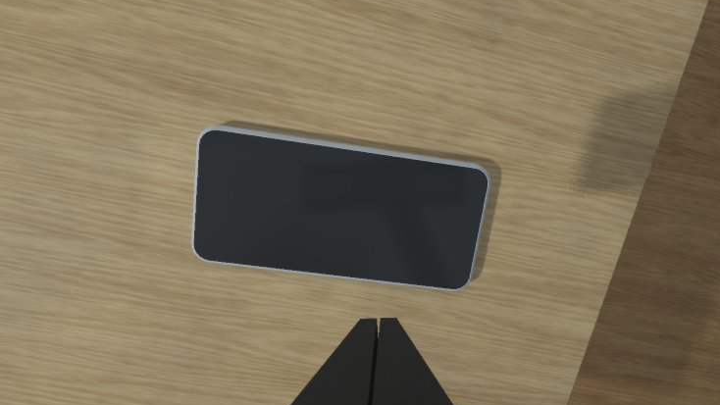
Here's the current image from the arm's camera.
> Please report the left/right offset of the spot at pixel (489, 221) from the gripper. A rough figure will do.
right by 5 cm
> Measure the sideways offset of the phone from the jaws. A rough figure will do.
left by 3 cm
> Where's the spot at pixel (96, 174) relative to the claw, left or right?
left
